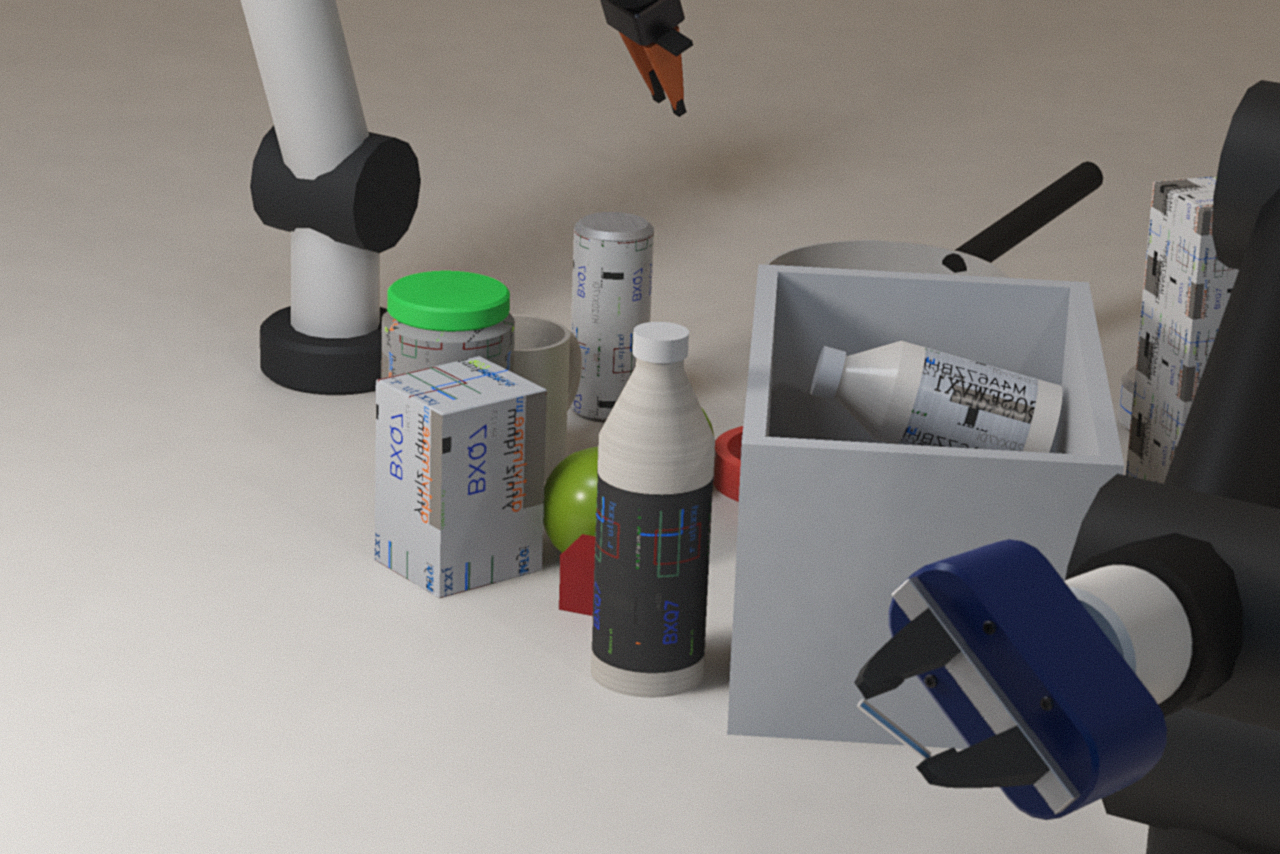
<question>How far from the camera would you say the bottle at [939, 399] is? Reply in plain English.</question>
<answer>Roughly 198 cm.</answer>
<question>What distance separates the box at [459, 475] from the can at [609, 304]? Reply in plain English.</question>
<answer>Roughly 30 cm in a straight line.</answer>
<question>Compute the depth of the box at [459, 475] in camera coordinates. Reply in plain English.</question>
<answer>About 197 cm.</answer>
<question>The point at [406, 772] and the point at [141, 330]: how much farther off is the second one? Reply in plain English.</question>
<answer>That's about 62 cm.</answer>
<question>I'd like to know the distance between the bottle at [939, 399] and the point at [444, 427]. Reply in plain English.</question>
<answer>Straight line: 29 cm.</answer>
